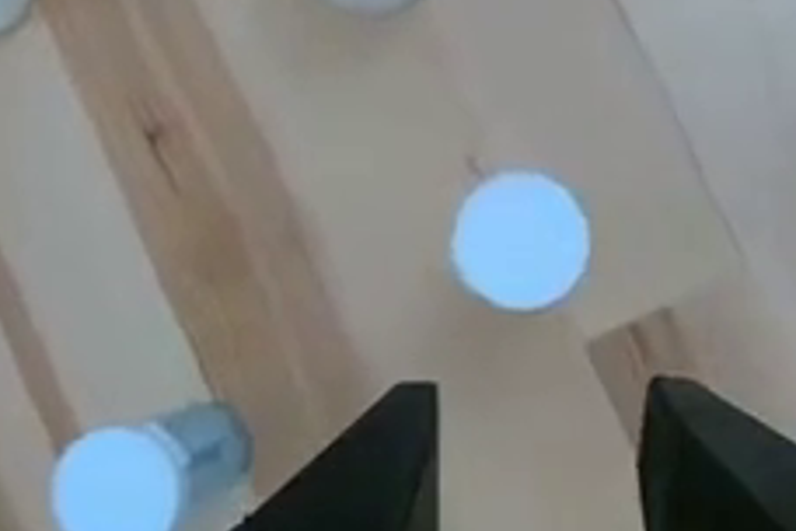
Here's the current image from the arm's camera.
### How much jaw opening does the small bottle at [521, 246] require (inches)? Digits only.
1.1

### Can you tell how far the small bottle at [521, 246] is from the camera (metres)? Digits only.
0.217

